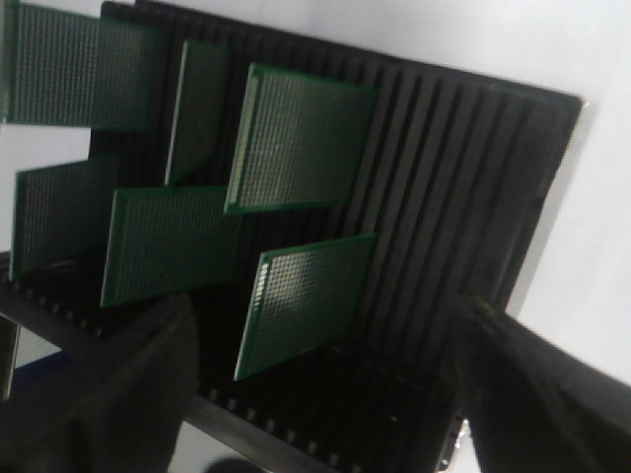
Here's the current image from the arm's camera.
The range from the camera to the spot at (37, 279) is 24.7 cm.
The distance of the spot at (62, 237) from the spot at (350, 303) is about 15.7 cm.
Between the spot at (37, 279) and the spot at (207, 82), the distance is 13.2 cm.
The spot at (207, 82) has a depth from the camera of 22.9 cm.
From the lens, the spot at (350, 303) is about 24.8 cm away.
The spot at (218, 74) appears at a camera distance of 24.6 cm.
